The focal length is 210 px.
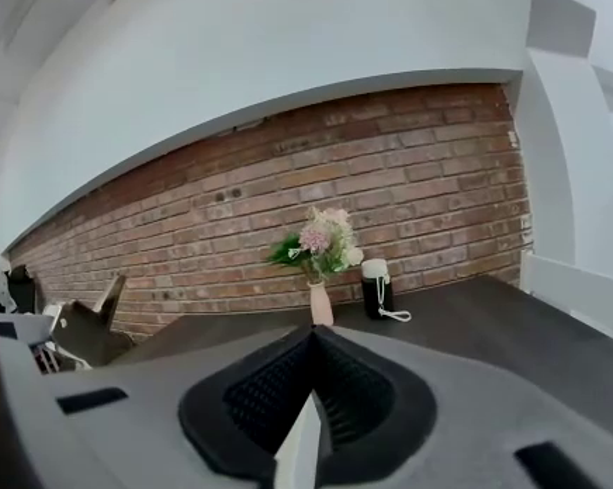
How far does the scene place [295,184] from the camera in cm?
68.3

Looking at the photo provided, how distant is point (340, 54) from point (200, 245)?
0.813m

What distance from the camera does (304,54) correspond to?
473 millimetres

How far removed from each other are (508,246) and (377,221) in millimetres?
504

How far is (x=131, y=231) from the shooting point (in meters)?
0.847

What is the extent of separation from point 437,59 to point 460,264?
0.656 metres

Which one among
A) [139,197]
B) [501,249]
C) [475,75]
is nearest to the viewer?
[475,75]

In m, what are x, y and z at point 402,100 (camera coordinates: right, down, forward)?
(0.323, -0.477, 0.572)

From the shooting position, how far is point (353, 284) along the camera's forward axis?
27.70 inches

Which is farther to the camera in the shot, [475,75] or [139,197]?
[139,197]

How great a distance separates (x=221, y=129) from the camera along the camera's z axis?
2.125 feet

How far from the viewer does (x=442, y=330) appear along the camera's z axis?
16.85 inches

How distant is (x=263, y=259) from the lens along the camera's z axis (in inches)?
29.23

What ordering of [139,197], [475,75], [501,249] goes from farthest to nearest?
[139,197]
[501,249]
[475,75]

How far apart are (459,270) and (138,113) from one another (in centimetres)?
131.3

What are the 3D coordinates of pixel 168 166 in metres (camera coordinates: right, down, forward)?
(-0.582, -0.312, 0.758)

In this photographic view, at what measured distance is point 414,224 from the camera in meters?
0.636

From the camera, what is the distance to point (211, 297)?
80.7cm

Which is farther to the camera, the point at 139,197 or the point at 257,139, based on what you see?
the point at 139,197

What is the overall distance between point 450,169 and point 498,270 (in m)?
0.406

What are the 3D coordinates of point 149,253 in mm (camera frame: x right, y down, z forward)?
(-706, 55, 841)

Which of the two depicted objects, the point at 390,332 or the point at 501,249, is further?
the point at 501,249

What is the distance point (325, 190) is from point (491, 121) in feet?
2.164
